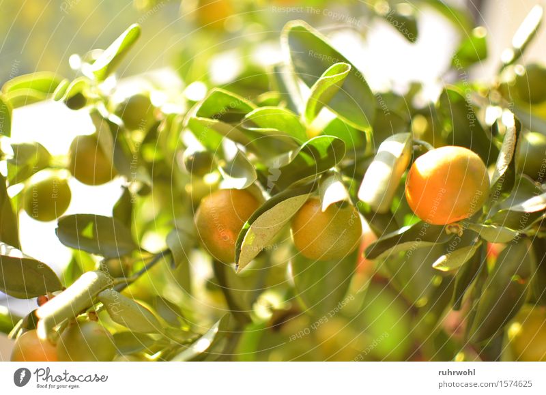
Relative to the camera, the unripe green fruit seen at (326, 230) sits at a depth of 39 cm.
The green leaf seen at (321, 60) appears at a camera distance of 41 cm.
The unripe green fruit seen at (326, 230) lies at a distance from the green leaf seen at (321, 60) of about 9 cm.
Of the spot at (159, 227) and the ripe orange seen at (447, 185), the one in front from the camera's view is the ripe orange seen at (447, 185).
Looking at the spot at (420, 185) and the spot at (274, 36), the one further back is the spot at (274, 36).
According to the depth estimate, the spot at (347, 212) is 39 cm from the camera.
